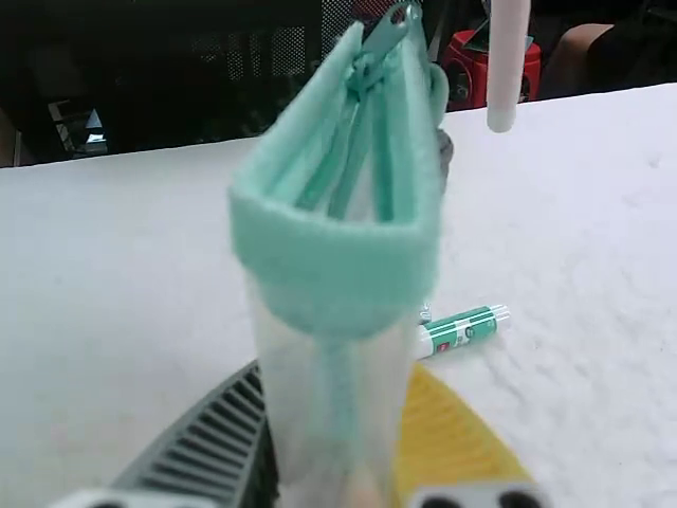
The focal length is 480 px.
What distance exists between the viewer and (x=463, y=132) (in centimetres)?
54.2

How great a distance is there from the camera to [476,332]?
314 mm

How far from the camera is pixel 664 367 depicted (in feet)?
1.023

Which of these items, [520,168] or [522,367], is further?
[520,168]

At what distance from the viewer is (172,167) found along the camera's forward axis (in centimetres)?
46.6

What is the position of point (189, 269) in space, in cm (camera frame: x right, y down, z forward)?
(-11.2, 1.0, 36.4)

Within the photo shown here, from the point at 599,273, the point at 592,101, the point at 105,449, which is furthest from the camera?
the point at 592,101

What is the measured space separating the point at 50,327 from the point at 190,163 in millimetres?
213

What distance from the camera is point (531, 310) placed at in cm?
34.5

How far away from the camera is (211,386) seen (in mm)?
290

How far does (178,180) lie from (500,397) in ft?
1.100

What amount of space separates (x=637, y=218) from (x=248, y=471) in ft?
1.487

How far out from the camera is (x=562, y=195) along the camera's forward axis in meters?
0.455

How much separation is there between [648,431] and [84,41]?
0.651 metres

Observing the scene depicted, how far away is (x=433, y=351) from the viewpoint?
0.306 m

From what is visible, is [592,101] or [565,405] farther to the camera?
[592,101]

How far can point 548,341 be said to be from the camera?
1.065 ft

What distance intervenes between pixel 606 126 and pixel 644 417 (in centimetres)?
39.6

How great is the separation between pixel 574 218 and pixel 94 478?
41.1 cm

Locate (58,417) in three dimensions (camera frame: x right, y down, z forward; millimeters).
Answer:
(-158, 92, 272)

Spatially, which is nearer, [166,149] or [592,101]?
[166,149]

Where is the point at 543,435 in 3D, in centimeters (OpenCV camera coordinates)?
(11.8, 10.3, 27.4)

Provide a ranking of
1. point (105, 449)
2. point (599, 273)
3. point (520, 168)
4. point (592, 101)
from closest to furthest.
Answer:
point (105, 449) < point (599, 273) < point (520, 168) < point (592, 101)
